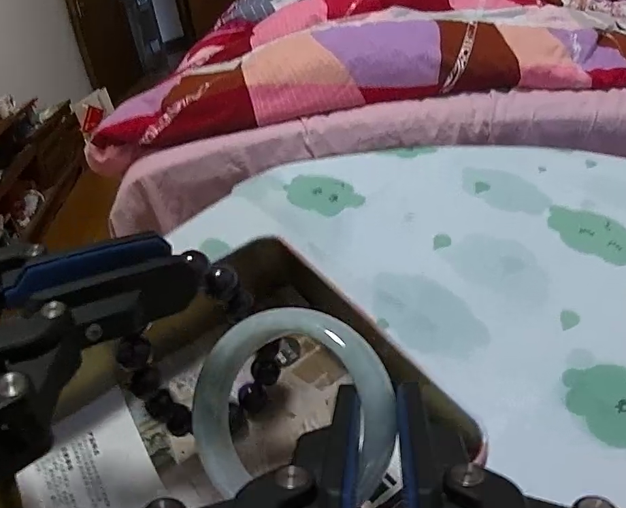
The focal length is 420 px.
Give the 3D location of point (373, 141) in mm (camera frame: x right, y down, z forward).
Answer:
(108, -212, 754)

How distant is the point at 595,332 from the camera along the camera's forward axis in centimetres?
17.6

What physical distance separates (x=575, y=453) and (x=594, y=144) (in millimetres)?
849

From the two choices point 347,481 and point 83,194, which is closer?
point 347,481

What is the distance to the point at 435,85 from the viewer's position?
0.760 metres

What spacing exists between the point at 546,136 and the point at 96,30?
11.242 feet

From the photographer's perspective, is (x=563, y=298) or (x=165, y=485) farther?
(x=563, y=298)

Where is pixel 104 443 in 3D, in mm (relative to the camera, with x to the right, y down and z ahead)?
(-110, 92, 179)

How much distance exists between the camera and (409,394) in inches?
4.20

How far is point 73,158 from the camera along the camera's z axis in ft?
6.516

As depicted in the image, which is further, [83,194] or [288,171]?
[83,194]

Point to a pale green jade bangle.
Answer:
[222,370]

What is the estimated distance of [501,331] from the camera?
0.193 metres

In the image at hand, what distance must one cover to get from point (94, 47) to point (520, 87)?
324.2 centimetres

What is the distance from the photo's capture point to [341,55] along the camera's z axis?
2.487 ft

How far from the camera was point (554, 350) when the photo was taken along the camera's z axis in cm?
17.7

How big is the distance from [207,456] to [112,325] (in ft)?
0.162

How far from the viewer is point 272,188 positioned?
314 mm
